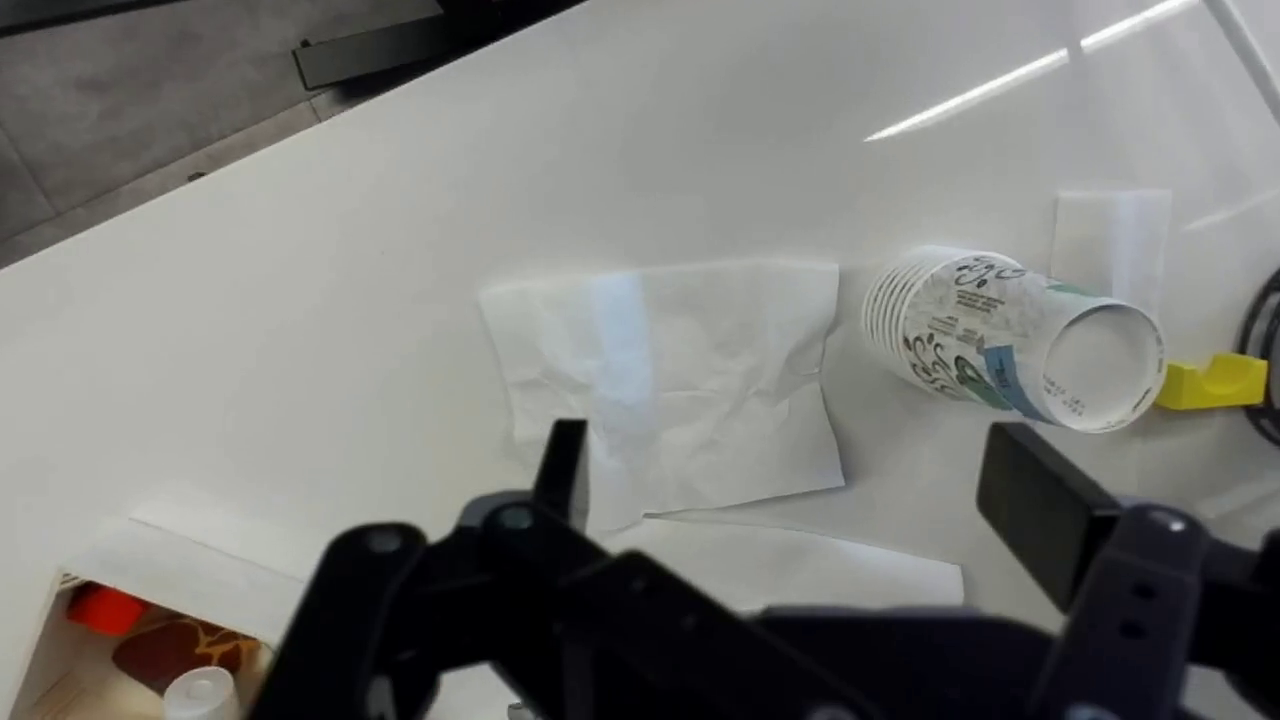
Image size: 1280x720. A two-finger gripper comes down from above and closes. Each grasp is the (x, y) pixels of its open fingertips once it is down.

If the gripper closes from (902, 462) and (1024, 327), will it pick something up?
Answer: No

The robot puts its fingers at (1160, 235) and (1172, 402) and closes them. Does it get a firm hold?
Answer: No

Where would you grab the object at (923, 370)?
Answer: [[1010, 428], [1077, 266]]

